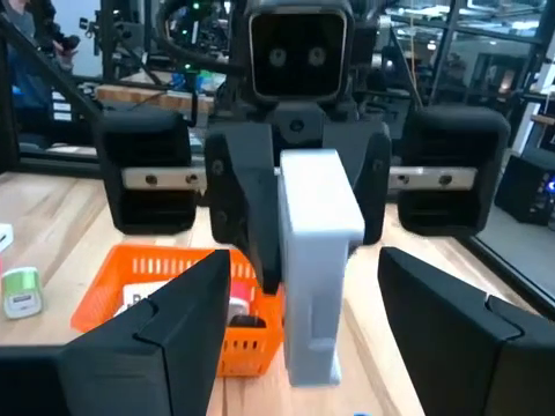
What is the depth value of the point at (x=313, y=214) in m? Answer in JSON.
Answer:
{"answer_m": 0.086}
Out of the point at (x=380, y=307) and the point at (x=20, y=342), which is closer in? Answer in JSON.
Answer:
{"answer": "point at (x=20, y=342)"}
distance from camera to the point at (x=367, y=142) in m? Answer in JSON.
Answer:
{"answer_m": 0.158}
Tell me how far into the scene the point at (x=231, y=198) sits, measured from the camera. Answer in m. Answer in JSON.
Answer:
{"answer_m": 0.161}
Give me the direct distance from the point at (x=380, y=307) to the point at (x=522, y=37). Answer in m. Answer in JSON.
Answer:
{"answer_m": 4.882}
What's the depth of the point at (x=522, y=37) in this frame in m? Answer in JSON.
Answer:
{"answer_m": 4.064}
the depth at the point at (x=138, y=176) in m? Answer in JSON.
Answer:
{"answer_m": 0.181}
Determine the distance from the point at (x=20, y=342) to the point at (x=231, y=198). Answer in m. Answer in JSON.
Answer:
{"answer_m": 0.260}
